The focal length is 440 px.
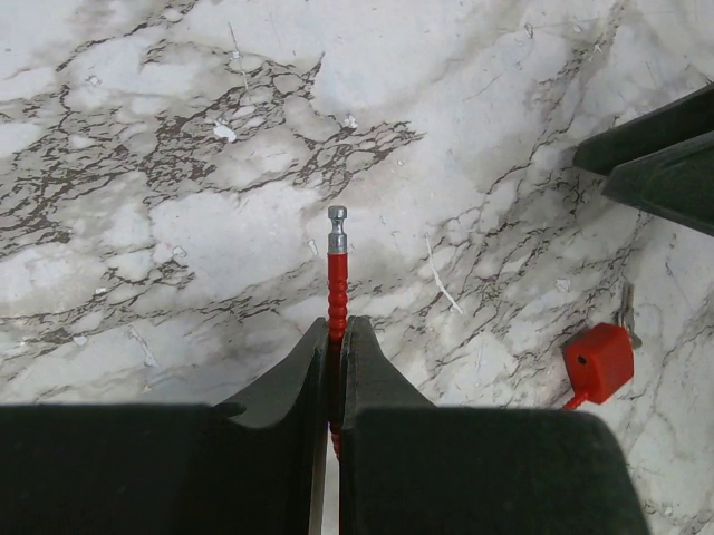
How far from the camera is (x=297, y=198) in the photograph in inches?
7.14

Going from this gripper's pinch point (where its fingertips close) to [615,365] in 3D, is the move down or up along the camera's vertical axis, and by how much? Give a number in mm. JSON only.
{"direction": "down", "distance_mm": 30}

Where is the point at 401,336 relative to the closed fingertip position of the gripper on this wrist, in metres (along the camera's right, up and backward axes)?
(0.025, -0.010, -0.049)

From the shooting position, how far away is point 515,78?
23.7 centimetres

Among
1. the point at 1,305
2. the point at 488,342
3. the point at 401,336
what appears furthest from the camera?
the point at 488,342

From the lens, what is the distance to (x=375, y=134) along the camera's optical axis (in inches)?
7.81

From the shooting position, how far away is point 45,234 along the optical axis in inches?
5.66

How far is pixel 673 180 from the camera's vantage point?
15.5 cm

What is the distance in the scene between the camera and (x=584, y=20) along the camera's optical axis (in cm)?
26.4

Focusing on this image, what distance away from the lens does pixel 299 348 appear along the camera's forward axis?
0.366ft

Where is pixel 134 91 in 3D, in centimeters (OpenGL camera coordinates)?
(-8.3, 6.6, -15.8)

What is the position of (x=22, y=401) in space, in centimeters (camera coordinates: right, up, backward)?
(-10.9, -4.1, -13.9)

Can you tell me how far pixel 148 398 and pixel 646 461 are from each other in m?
0.283

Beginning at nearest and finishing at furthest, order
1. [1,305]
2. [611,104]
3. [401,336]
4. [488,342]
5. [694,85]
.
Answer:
[1,305] → [401,336] → [488,342] → [611,104] → [694,85]

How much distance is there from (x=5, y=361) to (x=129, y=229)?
56 millimetres

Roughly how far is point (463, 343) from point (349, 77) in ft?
0.442

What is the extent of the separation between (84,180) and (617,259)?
0.278 metres

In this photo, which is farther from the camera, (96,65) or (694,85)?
(694,85)

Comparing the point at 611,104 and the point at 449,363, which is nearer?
the point at 449,363

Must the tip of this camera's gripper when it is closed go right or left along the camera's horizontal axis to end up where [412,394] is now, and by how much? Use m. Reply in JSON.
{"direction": "right", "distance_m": 0.017}

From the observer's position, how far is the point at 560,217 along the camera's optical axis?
9.66 inches

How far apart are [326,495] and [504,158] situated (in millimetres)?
197

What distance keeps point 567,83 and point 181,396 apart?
0.860 feet

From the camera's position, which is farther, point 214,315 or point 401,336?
point 401,336

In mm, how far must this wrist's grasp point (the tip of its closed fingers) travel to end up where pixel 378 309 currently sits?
48

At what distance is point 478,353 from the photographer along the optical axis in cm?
21.6

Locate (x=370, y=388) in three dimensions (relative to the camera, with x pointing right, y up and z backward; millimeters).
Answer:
(2, -22, -85)
